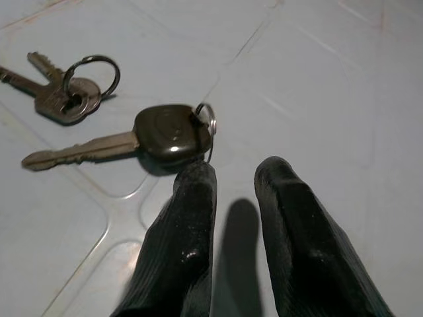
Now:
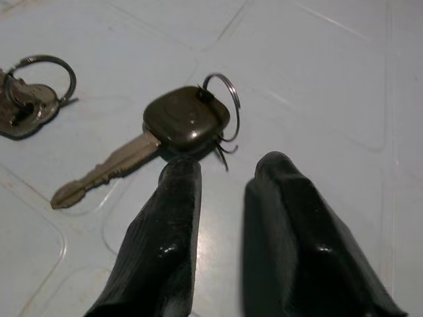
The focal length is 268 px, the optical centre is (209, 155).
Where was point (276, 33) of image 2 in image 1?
[286, 58]
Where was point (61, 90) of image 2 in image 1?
[104, 86]
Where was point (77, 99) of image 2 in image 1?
[115, 95]
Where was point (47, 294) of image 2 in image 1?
[96, 260]
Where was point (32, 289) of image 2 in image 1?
[83, 254]
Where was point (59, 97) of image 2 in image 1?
[102, 91]
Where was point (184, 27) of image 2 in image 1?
[208, 42]
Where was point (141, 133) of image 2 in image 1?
moved
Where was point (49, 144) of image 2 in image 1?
[92, 133]
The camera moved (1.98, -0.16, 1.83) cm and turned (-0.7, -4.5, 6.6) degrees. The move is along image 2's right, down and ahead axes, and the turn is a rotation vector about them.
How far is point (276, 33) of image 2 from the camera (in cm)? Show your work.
Match in image 1: (286, 58)
Lens distortion: small
Corrected for the turn = (286, 58) rotated by (0.7, 4.5, -6.6) degrees = (297, 42)
Parallax in x = 297 − 276 = 21 px
Pixels from centre = 297 − 209 = 88 px
Depth = (focal length × move right − pixels from centre × move ahead) / parallax = (268 × 1.98 − 88 × 1.83) / 21 = (530.64 − 161.04) / 21 = 369.6 / 21 = 17.6 cm
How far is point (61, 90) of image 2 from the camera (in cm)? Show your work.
Match in image 1: (104, 86)
Lens distortion: small
Corrected for the turn = (104, 86) rotated by (0.7, 4.5, -6.6) degrees = (120, 96)
Parallax in x = 120 − 61 = 59 px
Pixels from centre = 120 − 209 = -89 px
Depth = (focal length × move right − pixels from centre × move ahead) / parallax = (268 × 1.98 − (-89) × 1.83) / 59 = (530.64 − (-162.87)) / 59 = 693.51 / 59 = 11.8 cm
